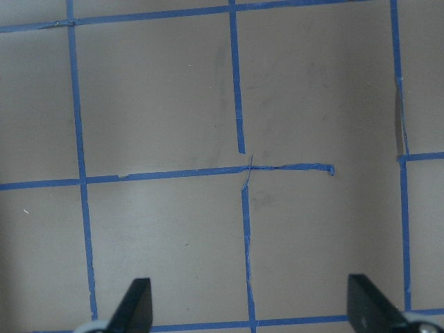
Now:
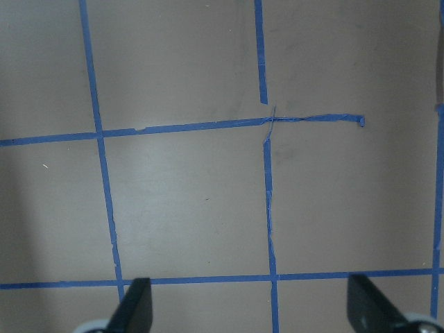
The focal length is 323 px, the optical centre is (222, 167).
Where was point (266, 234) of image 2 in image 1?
[244, 279]
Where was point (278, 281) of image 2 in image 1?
[257, 327]
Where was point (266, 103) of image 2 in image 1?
[243, 152]
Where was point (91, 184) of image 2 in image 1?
[72, 230]
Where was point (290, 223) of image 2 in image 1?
[268, 268]
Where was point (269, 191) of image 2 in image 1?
[247, 236]
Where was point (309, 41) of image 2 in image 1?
[282, 98]
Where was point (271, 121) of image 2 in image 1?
[248, 169]
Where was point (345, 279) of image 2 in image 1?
[322, 323]
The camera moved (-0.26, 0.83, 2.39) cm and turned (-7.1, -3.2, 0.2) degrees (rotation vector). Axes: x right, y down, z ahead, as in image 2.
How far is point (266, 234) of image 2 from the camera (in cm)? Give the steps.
Same point in image 1: (244, 279)
Lens distortion: small
Corrected for the turn = (244, 279) rotated by (7.1, 3.2, -0.2) degrees = (261, 236)
Shift in x = 261 - 266 = -5 px, too small to triangulate
Depth ≈ 49.6 cm
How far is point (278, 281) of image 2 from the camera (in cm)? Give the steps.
Same point in image 1: (257, 327)
Lens distortion: small
Corrected for the turn = (257, 327) rotated by (7.1, 3.2, -0.2) degrees = (274, 281)
Shift in x = 274 - 278 = -4 px, too small to triangulate
Depth ≈ 51.0 cm
